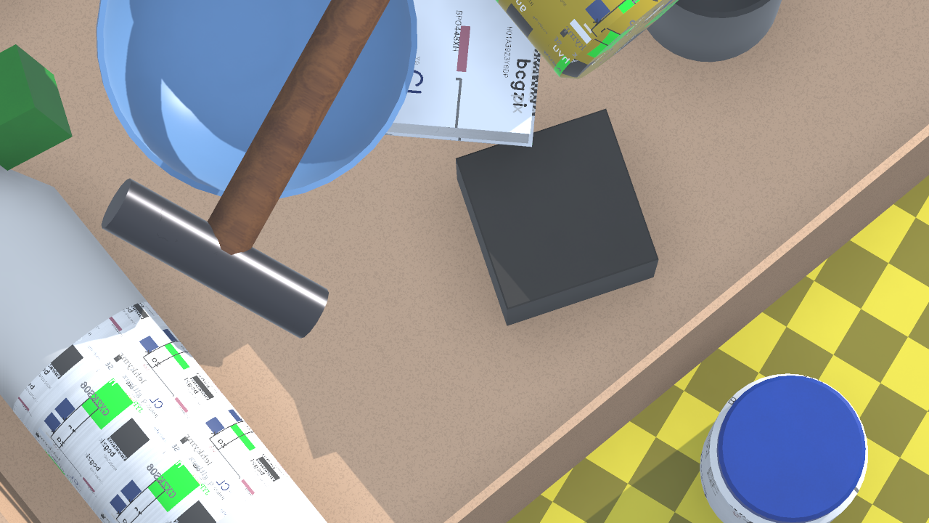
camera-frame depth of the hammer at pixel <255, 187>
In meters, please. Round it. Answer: ~1.6 m
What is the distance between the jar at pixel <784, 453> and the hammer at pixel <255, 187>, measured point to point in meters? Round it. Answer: ~0.3 m
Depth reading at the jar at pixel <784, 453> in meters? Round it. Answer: ~1.6 m
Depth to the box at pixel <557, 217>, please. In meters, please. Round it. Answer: ~1.7 m
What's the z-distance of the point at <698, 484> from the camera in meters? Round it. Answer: ~1.7 m
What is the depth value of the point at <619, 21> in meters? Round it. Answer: ~1.6 m
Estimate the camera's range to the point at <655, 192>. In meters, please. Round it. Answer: ~1.8 m
